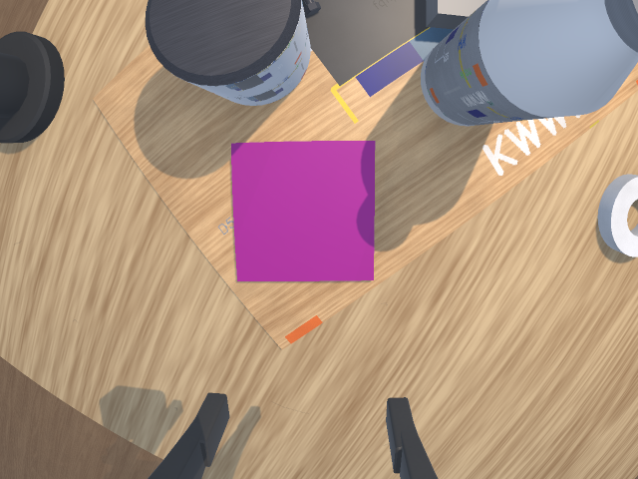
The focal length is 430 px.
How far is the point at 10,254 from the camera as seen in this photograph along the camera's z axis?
314mm

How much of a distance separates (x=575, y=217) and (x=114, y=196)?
0.36 metres

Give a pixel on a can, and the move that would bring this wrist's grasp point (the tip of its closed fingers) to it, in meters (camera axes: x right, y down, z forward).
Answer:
(232,45), offset (-0.034, -0.133, 0.055)

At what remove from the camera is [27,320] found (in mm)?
327

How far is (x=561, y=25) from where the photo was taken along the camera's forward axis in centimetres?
11.3

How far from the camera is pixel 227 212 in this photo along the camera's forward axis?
29.9 centimetres

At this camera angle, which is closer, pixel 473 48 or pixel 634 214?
pixel 473 48

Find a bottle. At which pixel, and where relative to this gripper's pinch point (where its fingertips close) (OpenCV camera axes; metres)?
(548, 56), offset (0.082, -0.112, 0.007)

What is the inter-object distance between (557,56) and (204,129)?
0.23 meters

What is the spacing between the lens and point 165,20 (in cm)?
16.9

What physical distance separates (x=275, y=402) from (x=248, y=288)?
102 mm

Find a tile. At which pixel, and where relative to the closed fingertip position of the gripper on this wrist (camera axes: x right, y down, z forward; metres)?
[304, 211], offset (-0.006, -0.068, 0.176)

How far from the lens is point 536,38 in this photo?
12.4 centimetres

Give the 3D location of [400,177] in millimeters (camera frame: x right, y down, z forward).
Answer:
(56, -43, 291)

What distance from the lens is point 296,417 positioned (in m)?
0.34

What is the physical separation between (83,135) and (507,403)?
1.363 feet

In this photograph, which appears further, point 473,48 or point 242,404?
point 242,404

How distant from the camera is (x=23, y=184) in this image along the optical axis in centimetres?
30.0

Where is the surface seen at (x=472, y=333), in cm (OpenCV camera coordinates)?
(12.0, 7.5, 31.8)

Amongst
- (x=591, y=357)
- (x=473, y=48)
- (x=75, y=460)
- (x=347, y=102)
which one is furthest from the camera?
(x=75, y=460)
